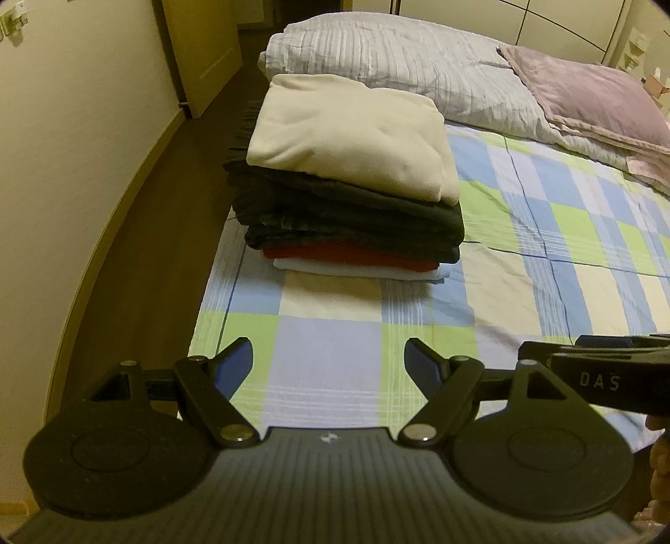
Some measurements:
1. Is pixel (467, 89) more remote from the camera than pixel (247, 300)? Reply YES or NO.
YES.
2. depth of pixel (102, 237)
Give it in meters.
About 1.069 m.
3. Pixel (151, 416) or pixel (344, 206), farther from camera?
Pixel (344, 206).
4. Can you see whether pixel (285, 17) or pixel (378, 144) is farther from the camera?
Pixel (285, 17).
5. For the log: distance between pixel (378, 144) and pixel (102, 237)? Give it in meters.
About 1.274 m.
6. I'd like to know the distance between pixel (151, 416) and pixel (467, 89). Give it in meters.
About 0.854 m.
